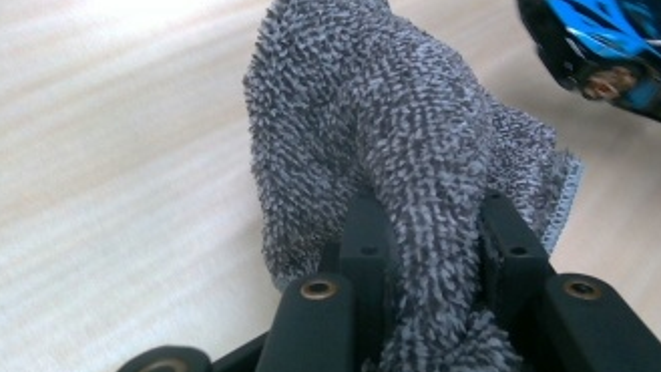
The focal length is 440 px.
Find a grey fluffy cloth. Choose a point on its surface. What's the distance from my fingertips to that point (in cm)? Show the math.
Where the fingertips would meet: at (421, 222), depth ≈ 11.4 cm
Grey fluffy cloth: at (378, 119), depth ≈ 9.2 cm
Forward = object depth - fingertip depth = 9.2 - 11.4 = -2.2 cm
Right of the fingertips ≈ -1.1 cm
Down from the fingertips ≈ -2.3 cm
Straight-line distance = √(forward² + right² + down²) = √((-2.2)² + (-1.1)² + (-2.3)²) = 3.4 cm
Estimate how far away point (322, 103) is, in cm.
10.2
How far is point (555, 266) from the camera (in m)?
0.207
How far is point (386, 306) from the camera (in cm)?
7.5
